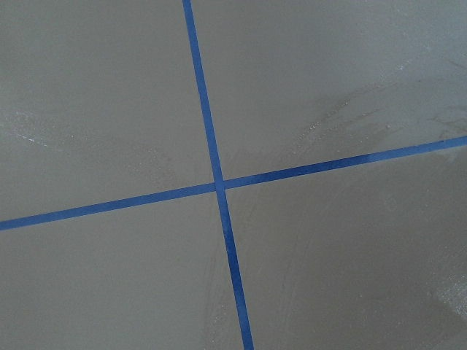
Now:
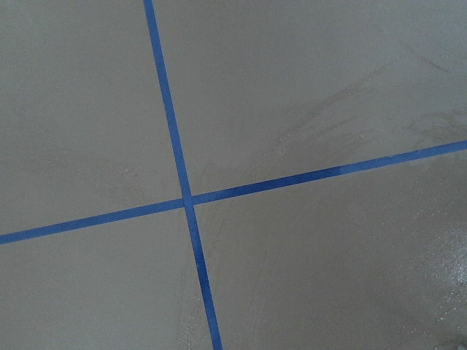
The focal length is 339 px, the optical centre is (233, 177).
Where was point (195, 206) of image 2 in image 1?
[226, 191]
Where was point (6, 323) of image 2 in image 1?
[29, 307]
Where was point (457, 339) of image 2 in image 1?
out of view
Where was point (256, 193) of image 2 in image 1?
[287, 179]
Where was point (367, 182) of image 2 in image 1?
[396, 170]
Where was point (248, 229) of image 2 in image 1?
[279, 214]
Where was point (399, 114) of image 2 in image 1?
[423, 107]
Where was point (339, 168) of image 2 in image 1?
[368, 156]
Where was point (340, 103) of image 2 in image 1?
[366, 95]
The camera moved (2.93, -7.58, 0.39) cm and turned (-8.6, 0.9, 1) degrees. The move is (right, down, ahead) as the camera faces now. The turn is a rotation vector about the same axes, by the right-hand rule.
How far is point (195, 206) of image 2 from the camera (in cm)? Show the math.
Same point in image 1: (226, 191)
Lens distortion: small
Without the rotation = (226, 191) rotated by (8.6, -0.9, -1) degrees = (220, 140)
Parallax in y = 140 - 206 = -66 px
Pixels from centre = 140 - 177 = -37 px
Depth = (focal length * move down - pixels from centre * move ahead) / parallax = (339 * (-7.58) - (-37) * 0.39) / (-66) = (-2569.62 - (-14.43)) / (-66) = -2555.19 / (-66) = 38.7 cm
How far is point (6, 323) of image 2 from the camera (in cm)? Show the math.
Same point in image 1: (29, 307)
Lens distortion: small
Without the rotation = (29, 307) rotated by (8.6, -0.9, -1) degrees = (33, 256)
Parallax in y = 256 - 323 = -67 px
Pixels from centre = 256 - 177 = 79 px
Depth = (focal length * move down - pixels from centre * move ahead) / parallax = (339 * (-7.58) - 79 * 0.39) / (-67) = (-2569.62 - 30.81) / (-67) = -2600.43 / (-67) = 38.8 cm
